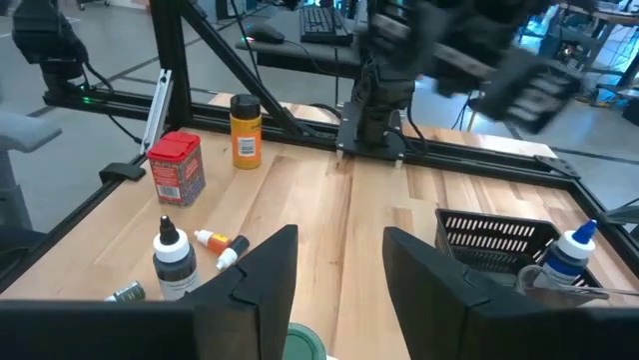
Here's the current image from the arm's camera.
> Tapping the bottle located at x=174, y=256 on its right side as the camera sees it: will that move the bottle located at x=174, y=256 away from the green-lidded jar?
Yes
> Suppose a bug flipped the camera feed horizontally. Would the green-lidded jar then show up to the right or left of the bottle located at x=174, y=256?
Left
